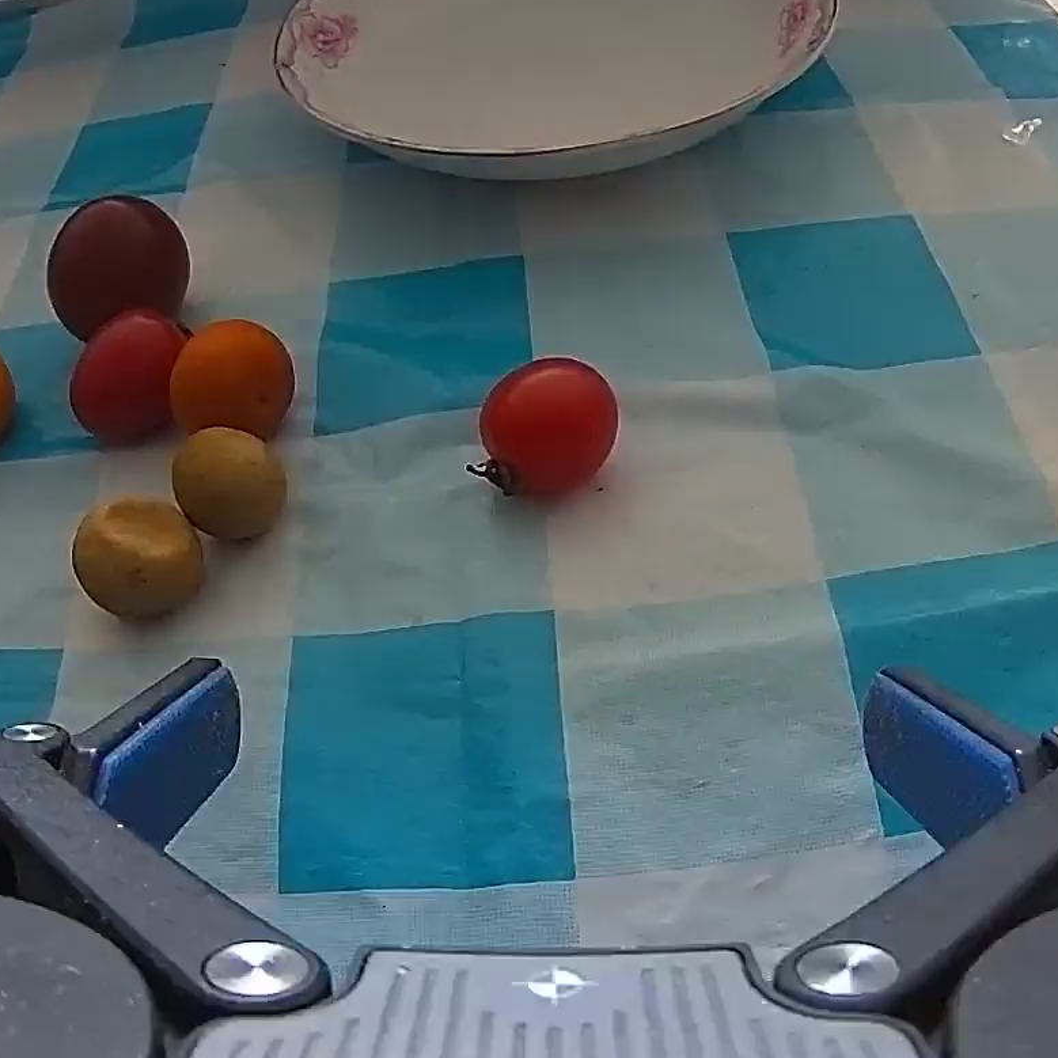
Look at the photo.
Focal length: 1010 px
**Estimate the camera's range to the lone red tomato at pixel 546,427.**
0.21 m

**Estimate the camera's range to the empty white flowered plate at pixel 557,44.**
0.34 m

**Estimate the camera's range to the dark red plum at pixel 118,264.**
0.25 m

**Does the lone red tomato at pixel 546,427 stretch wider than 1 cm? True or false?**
true

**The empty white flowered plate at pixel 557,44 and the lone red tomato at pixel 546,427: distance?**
0.19 m

